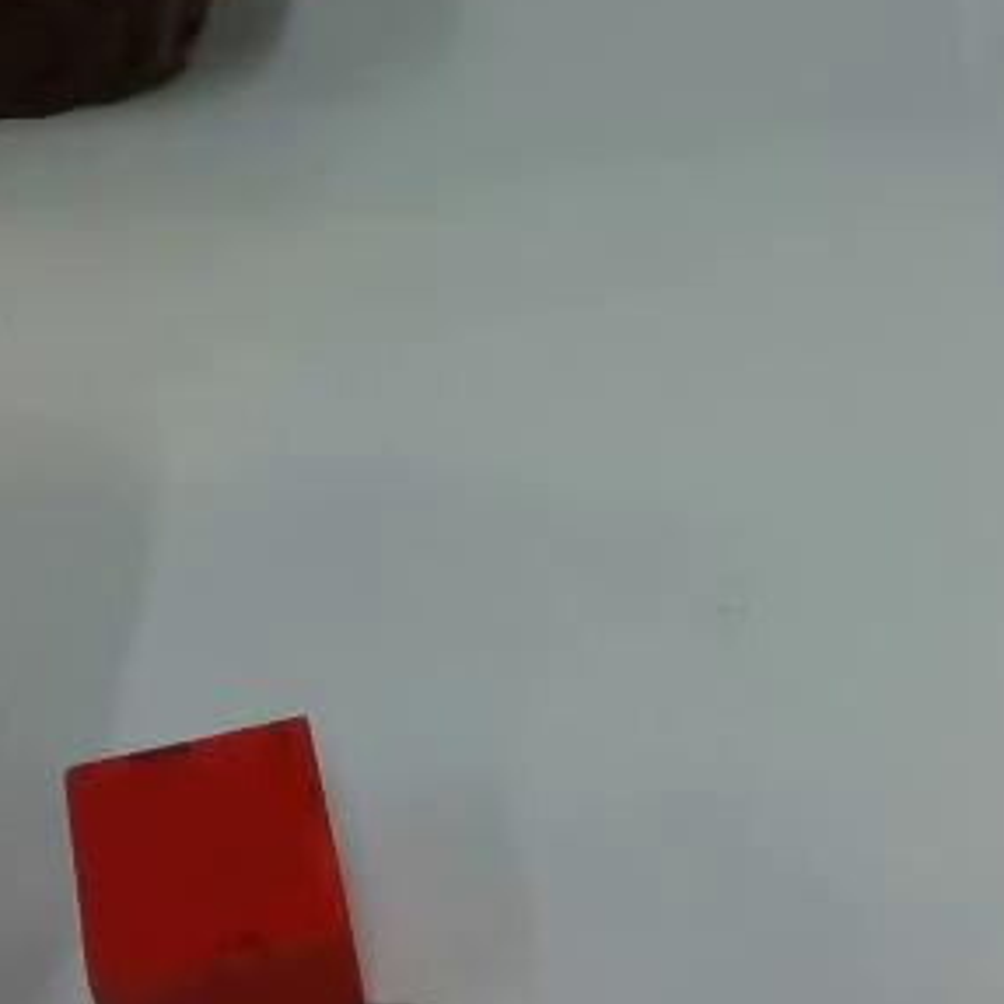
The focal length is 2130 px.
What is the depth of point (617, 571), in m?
0.502
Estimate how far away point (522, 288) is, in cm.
56.7
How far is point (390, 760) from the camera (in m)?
0.469
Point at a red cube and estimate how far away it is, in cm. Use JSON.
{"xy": [218, 939], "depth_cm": 38.7}
